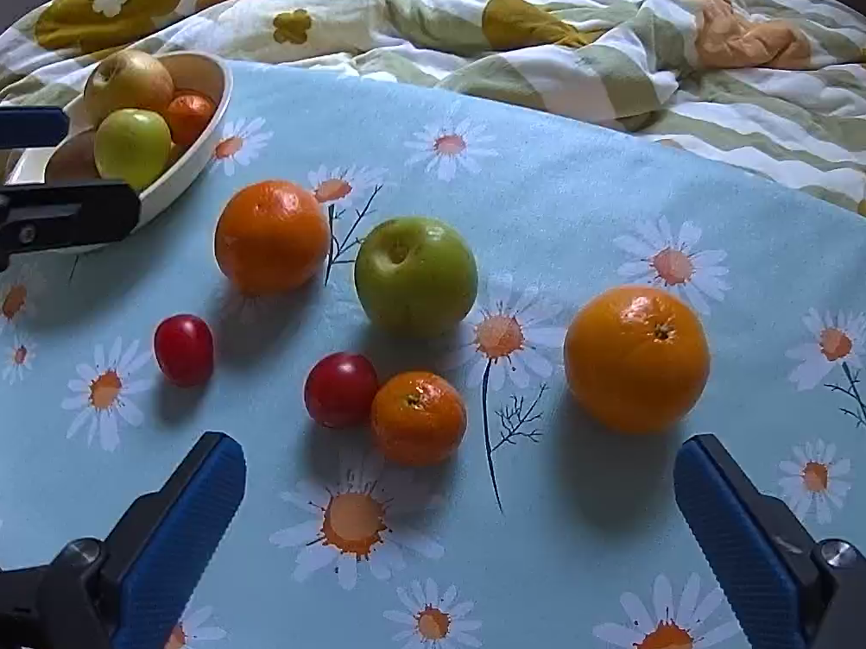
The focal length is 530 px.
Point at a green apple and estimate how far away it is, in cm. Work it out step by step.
Location: (413, 269)
Edge pixels: (355, 277), (477, 277)
Size in the image = 477 - 355 = 122 px
Actual size ≈ 5.0 cm
Depth = focal length * actual size / size in the image = 530 * 5.0 / 122 = 21.7 cm
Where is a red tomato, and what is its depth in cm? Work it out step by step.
Location: (341, 387)
Edge pixels: (341, 352), (341, 426)
Size in the image = 426 - 352 = 74 px
Actual size ≈ 3.0 cm
Depth = focal length * actual size / size in the image = 530 * 3.0 / 74 = 21.5 cm
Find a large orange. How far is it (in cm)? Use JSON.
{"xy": [634, 343], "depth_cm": 18.0}
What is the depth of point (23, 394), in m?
0.232
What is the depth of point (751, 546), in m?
0.074
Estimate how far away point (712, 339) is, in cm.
22.9
